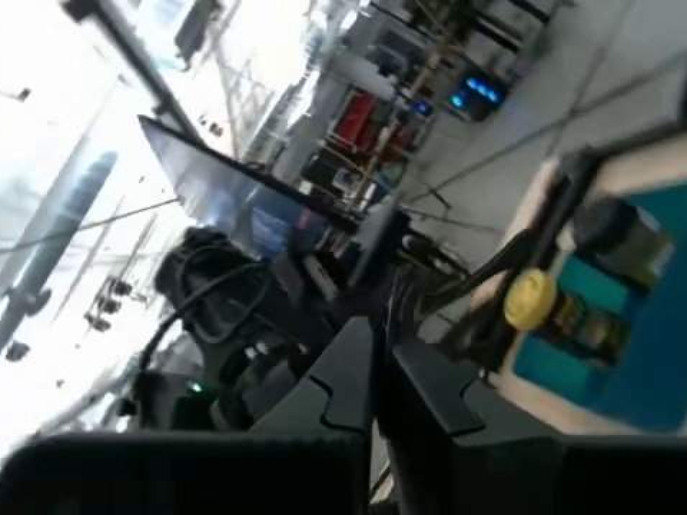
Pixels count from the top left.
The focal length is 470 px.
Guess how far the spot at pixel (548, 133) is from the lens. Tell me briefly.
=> It's roughly 3.18 m from the lens.
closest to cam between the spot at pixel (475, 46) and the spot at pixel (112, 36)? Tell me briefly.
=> The spot at pixel (112, 36).
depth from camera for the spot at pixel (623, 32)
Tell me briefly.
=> Roughly 2.92 m from the viewpoint.
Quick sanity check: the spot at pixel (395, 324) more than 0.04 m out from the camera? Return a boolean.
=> true
